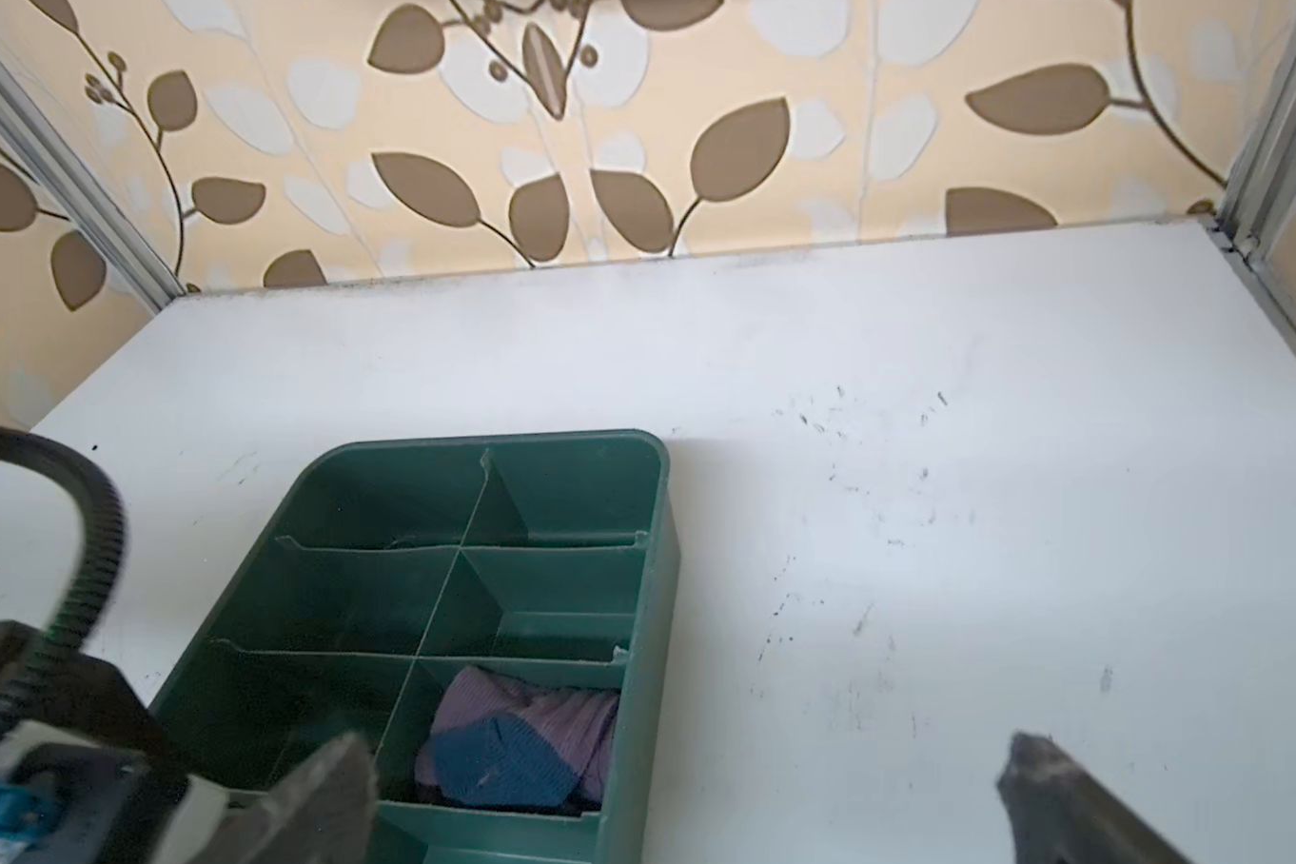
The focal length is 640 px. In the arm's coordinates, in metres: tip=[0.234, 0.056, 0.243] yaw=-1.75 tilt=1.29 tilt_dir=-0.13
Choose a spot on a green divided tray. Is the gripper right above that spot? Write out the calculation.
Green divided tray: at (489, 553)
Going straight down, the gripper lands: below the image
Error right in the image: about -0.137 m
Error up in the image: about 0.176 m
Image right, in the arm's axes = (cos(yaw), sin(yaw)) = (cos(-1.75), sin(-1.75)) = (-0.178, -0.984)
Image up, in the arm's axes = (-sin(yaw), cos(yaw)) = (0.984, -0.178)
Move = error right * image right + error up * image up = -0.137 * (-0.178, -0.984) + 0.176 * (0.984, -0.178) = (0.198, 0.103) m
Target = tip + move = (0.234, 0.056) + (0.198, 0.103) = (0.432, 0.159) m
Length of the move = sqrt(0.198^2 + 0.103^2) = 0.223 m
Lined up (within 0.02 m)? 0.223 >= 0.02, so no
